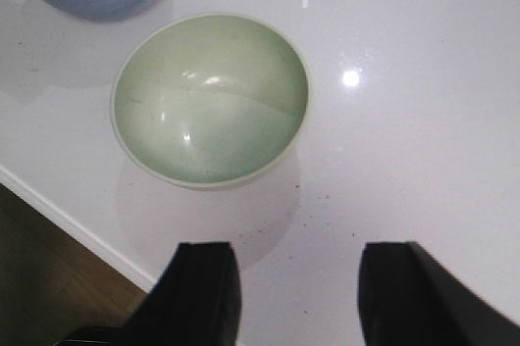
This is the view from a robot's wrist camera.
[INFO] the green bowl camera range (millimeters): 371
[INFO] the green bowl est. width (millimeters): 127
